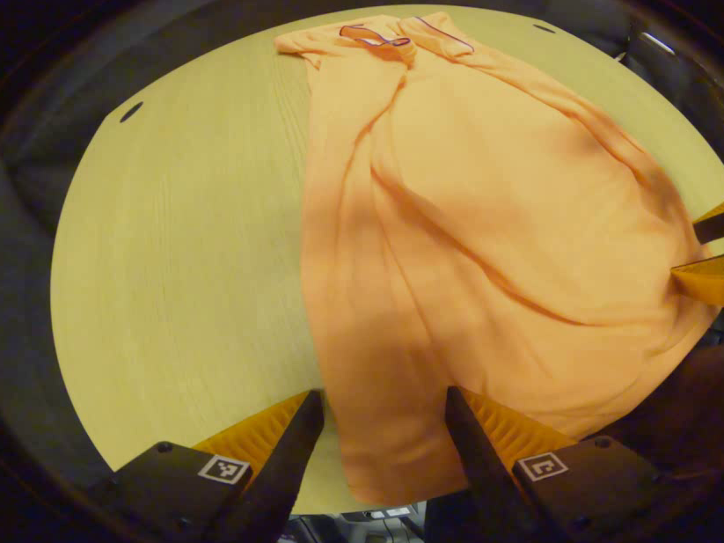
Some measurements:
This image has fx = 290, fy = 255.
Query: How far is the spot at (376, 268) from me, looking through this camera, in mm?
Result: 147 mm
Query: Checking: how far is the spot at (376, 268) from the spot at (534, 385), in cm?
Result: 12.0 cm
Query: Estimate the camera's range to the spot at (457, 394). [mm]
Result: 123 mm
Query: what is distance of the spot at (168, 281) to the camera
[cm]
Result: 16.2 cm
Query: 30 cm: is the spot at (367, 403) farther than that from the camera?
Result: no
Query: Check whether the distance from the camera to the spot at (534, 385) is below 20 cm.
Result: yes
